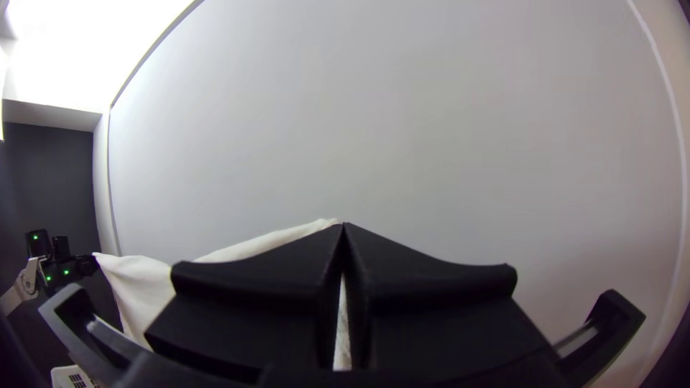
Length of the straight line joining the spot at pixel <325, 206> and the spot at pixel <291, 10> (inches)?

roughly 14.7 inches

Determine whether the spot at pixel <153, 108> is positioned farther from the camera than the spot at pixel <364, 176>. Write 1 for yes and 0 for no.

1

How far from the camera would you say the spot at pixel <291, 10> is (inches)?

Its depth is about 16.0 inches.

How far does the spot at pixel <325, 206> lie from the point of view of this shot (inches)?

I'd estimate 14.2 inches.

